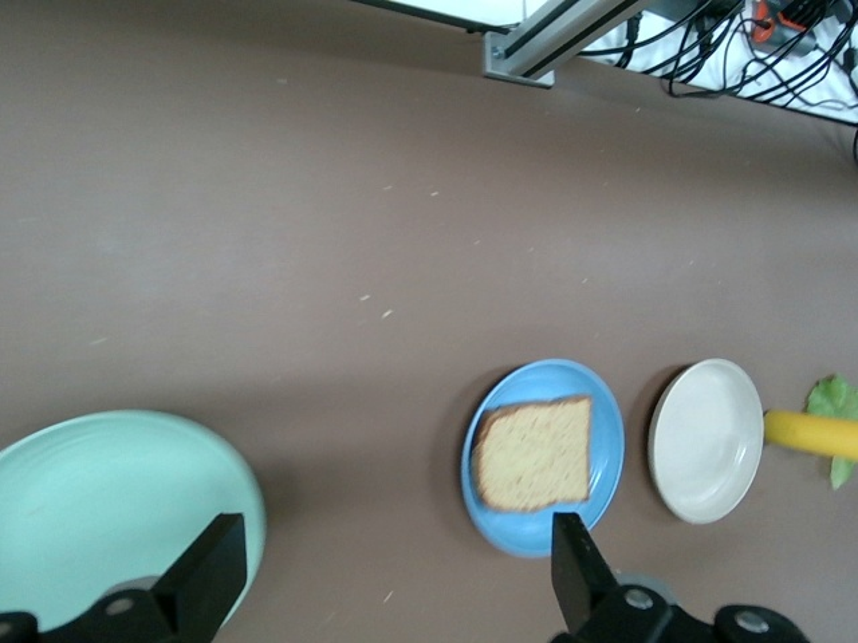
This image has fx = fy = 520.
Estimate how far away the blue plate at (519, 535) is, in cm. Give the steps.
Real size ≈ 20.2 cm
Edges: (542, 361), (542, 555)
Apparent size = 555 - 361 = 194 px
Distance from the camera = focal length · real size / apparent size = 520 · 20.2 / 194 = 54.1 cm
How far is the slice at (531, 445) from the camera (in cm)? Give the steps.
Real size ≈ 11.0 cm
Edges: (531, 403), (531, 511)
Apparent size = 511 - 403 = 108 px
Distance from the camera = focal length · real size / apparent size = 520 · 11.0 / 108 = 53.0 cm
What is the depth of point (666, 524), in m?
0.641
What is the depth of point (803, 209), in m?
0.748
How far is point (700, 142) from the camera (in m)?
0.651
